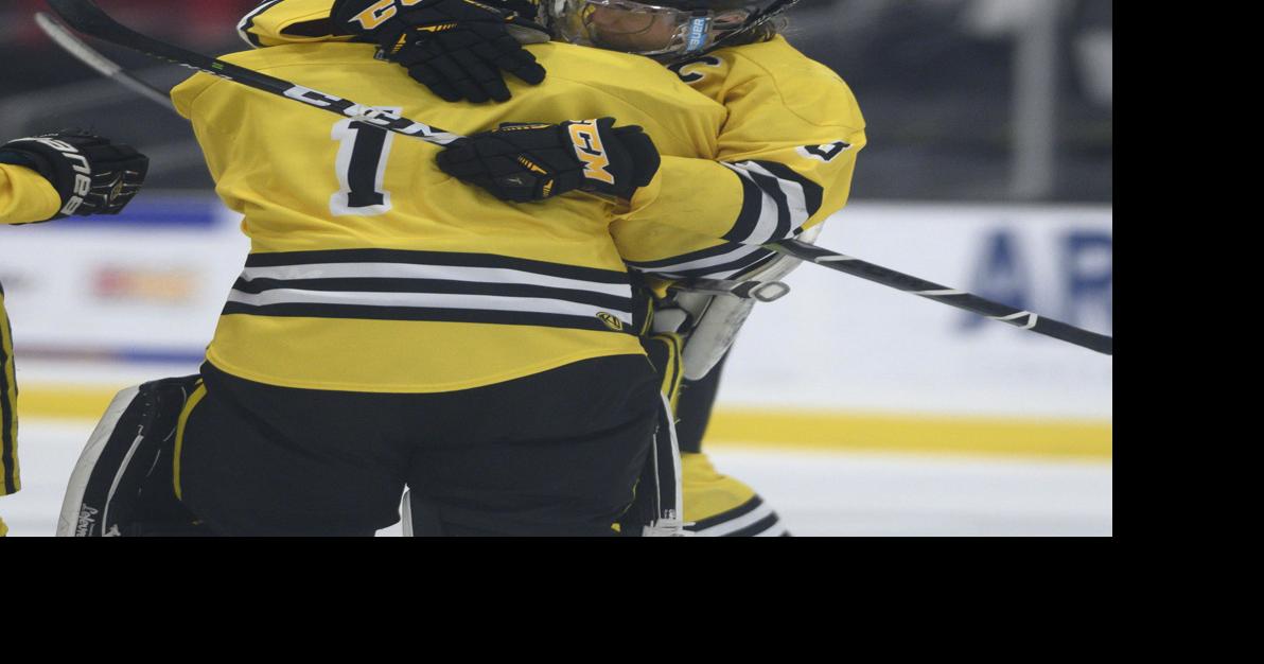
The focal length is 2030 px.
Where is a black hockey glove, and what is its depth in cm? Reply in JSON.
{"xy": [554, 158], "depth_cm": 302.1}
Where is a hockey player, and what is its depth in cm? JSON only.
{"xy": [422, 301], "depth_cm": 300.4}
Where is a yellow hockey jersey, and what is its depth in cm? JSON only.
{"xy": [415, 225], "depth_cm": 303.4}
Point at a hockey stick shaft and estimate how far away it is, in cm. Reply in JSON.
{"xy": [946, 296], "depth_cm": 352.1}
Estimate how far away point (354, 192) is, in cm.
305.5
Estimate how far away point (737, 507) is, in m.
3.798
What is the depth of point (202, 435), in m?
3.081
